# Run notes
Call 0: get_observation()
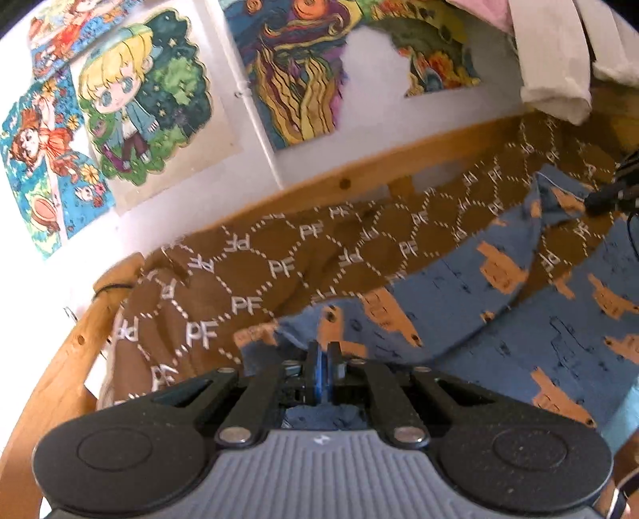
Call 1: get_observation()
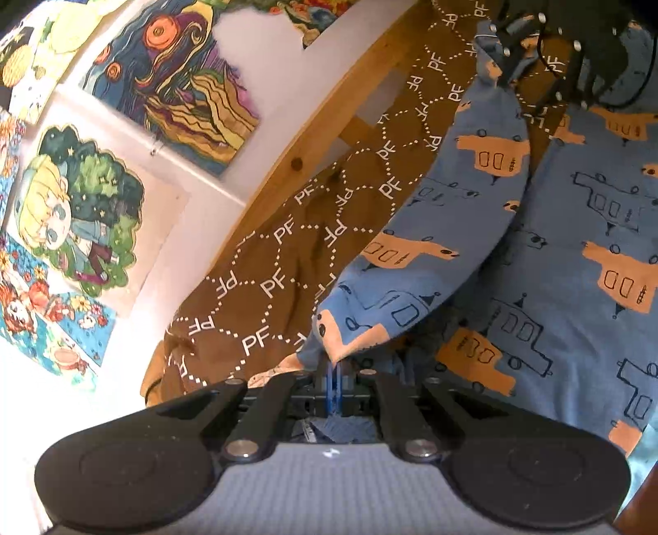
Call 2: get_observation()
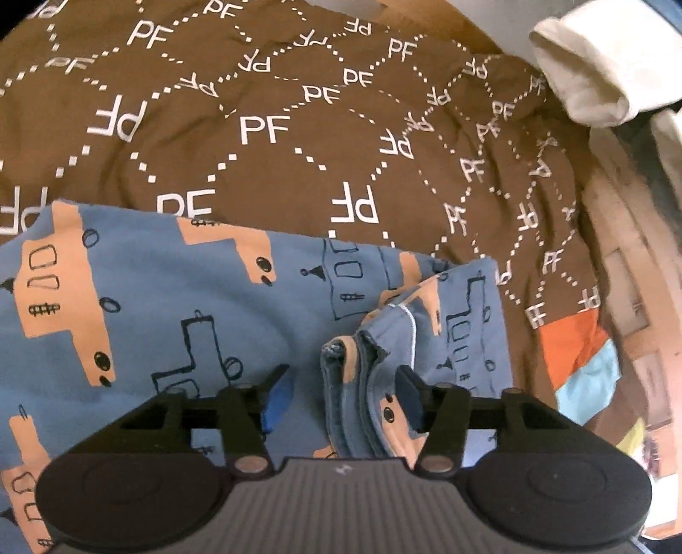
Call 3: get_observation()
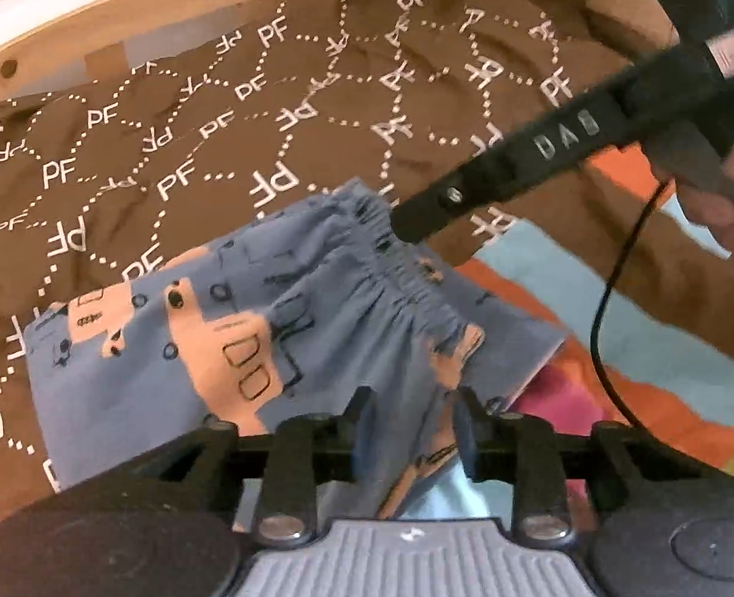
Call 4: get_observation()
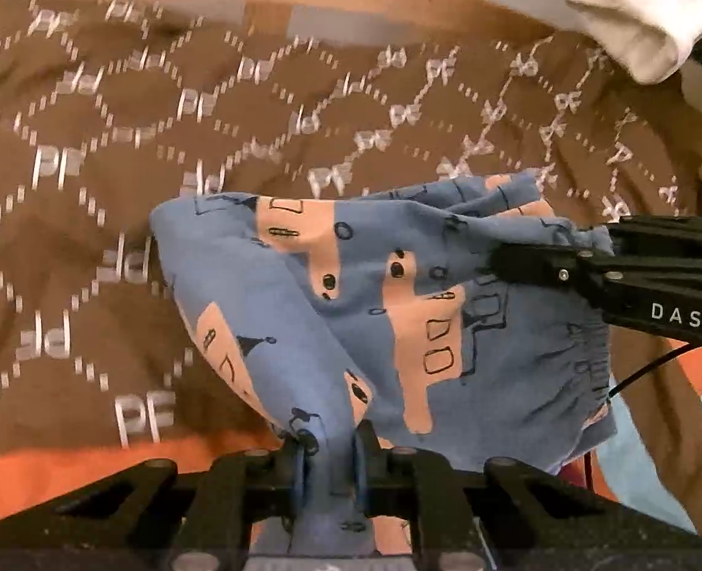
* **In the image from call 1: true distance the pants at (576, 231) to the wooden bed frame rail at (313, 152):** 38.7 cm.
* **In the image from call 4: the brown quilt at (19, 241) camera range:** 20.3 cm.
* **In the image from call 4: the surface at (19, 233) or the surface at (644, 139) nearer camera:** The surface at (19, 233).
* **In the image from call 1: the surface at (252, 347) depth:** 30.0 cm.
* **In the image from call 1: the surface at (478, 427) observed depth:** 6.1 cm.
